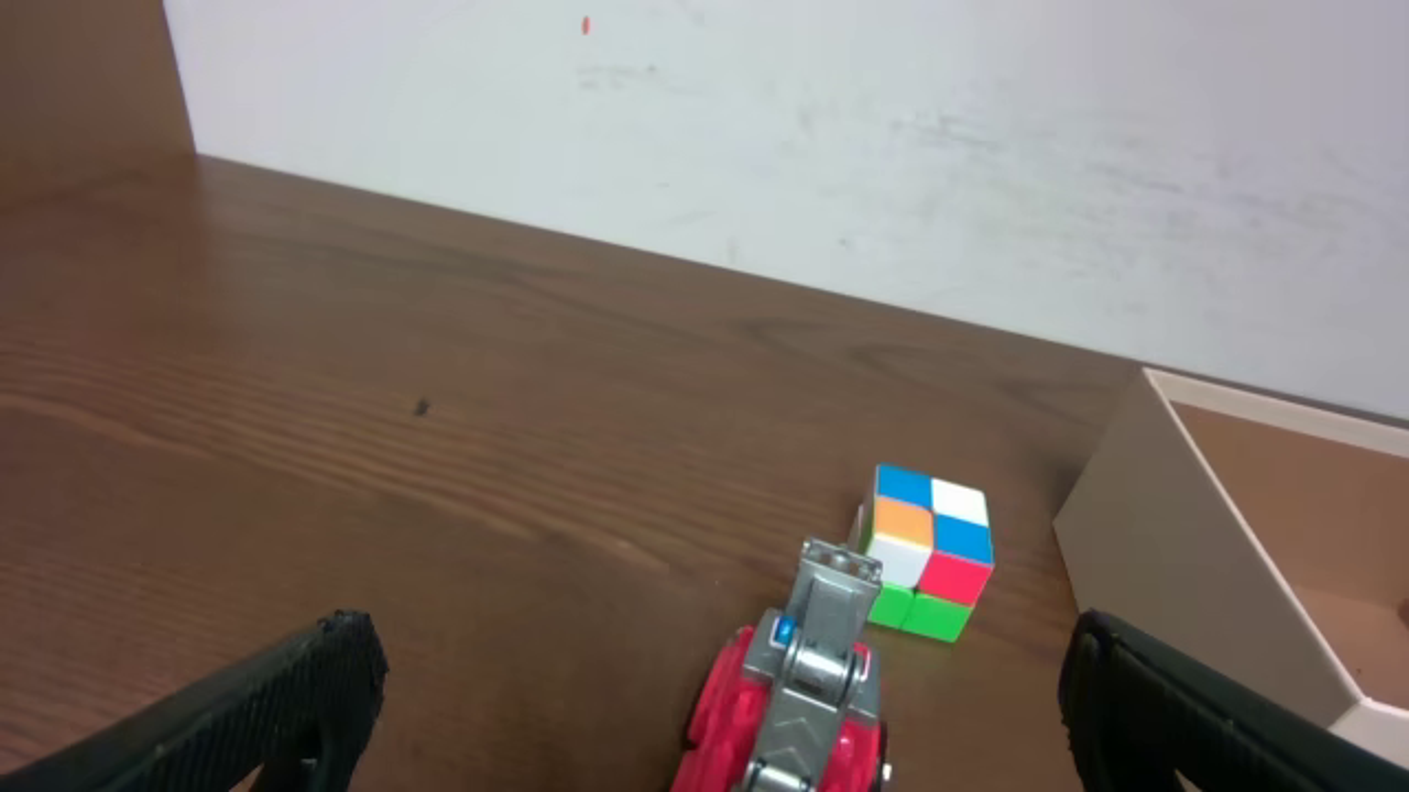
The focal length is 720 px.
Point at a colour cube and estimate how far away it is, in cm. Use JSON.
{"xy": [921, 518], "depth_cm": 29.7}
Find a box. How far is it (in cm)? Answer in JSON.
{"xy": [1236, 515], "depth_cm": 24.6}
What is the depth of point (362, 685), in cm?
9.3
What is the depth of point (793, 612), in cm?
21.8
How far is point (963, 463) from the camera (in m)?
0.427
